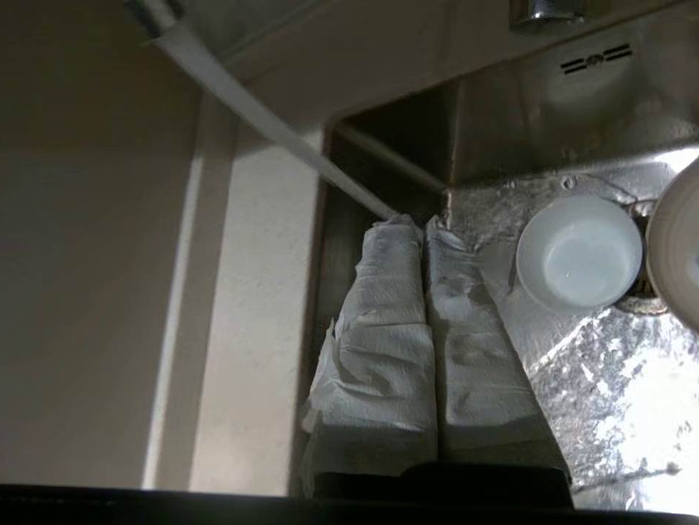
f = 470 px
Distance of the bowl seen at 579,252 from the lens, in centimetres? 45.3
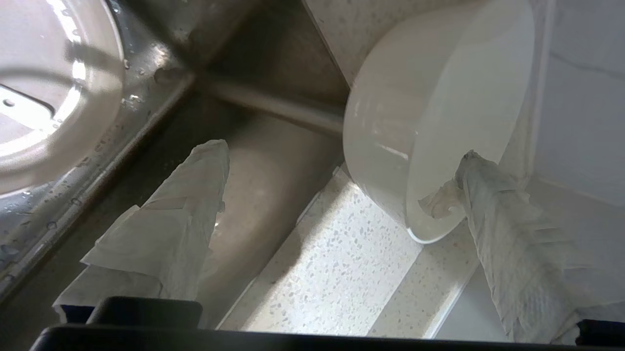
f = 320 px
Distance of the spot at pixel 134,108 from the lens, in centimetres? 25.2
